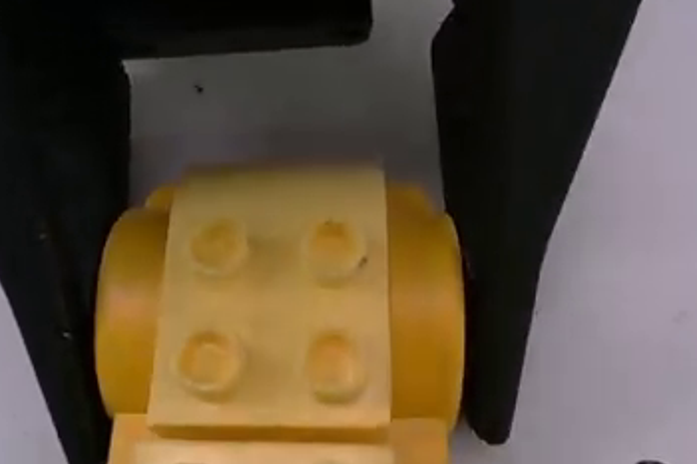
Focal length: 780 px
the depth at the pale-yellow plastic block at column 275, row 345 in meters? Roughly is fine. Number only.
0.10
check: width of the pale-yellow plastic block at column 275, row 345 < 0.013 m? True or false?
False
